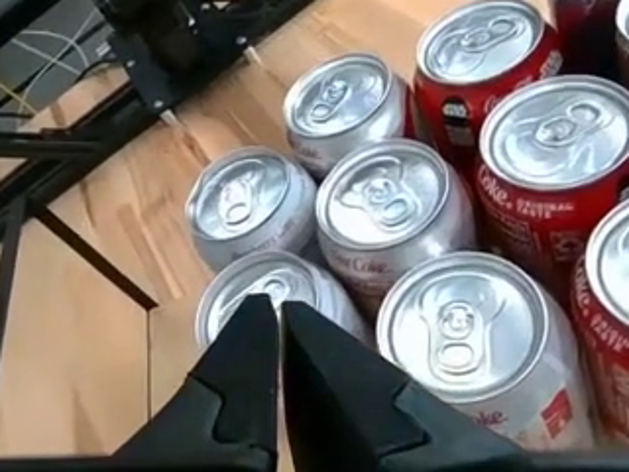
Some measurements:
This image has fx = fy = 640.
**From where this photo was taken, how far away is the point at (431,160)? Use metres. Round it.**
0.26

**Guess how far the can tops at (453,321) is from the lens. Use metres. Round it.**
0.22

**what depth is the point at (228,128) at
Use metres. Round it.**
0.60

**Estimate the camera's range to the point at (519,213). Use metres. Round it.**
0.24

**how far away is the can tops at (453,321) from the point at (173,248)
Use metres. Round it.**
0.36

**depth of the point at (79,140)
Use metres. Round it.**
0.64

**How far from the camera would you say the point at (97,150) is? Use metres. Round it.**
0.64

